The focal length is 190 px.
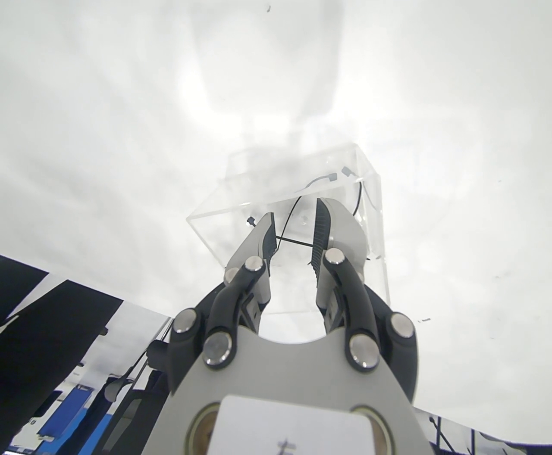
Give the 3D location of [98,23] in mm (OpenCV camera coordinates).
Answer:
(-94, -92, 92)

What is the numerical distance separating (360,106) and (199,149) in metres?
0.098

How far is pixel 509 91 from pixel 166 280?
29.4 centimetres

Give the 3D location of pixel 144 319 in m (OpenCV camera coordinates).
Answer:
(-1.298, 0.933, 1.684)

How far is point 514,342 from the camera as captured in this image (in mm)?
199

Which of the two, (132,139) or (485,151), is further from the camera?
(132,139)

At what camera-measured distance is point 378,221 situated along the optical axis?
0.443 feet

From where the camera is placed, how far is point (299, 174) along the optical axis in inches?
4.84

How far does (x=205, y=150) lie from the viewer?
0.398 feet

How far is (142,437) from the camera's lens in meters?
0.787

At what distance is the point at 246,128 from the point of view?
0.111 m

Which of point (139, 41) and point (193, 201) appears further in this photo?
point (193, 201)

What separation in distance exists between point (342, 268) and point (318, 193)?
0.194ft

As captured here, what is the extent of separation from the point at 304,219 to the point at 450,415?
1.724 feet

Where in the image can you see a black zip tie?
[292, 242]

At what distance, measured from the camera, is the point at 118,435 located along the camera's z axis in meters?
0.815

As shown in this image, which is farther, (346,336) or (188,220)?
(188,220)

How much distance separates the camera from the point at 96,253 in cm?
19.2
